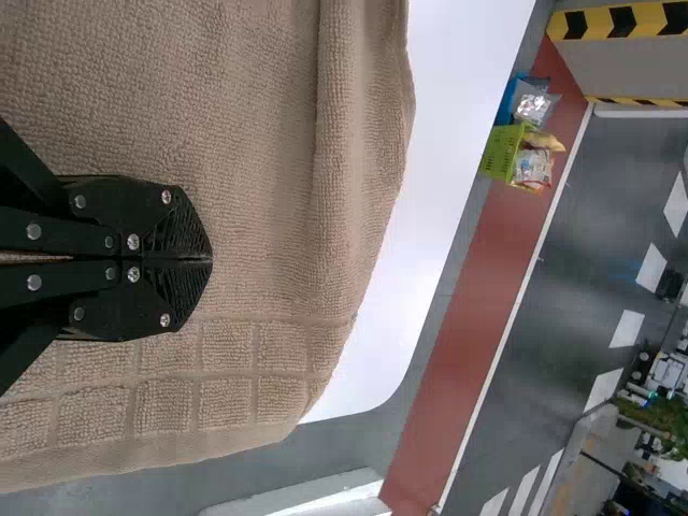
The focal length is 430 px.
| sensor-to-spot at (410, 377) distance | 2.05 metres |
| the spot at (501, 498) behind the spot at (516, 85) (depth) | 2.17 metres |
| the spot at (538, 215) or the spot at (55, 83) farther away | The spot at (538, 215) |
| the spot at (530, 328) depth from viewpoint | 3.09 metres |
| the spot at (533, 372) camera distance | 3.46 metres |
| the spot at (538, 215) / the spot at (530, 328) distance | 0.96 metres |
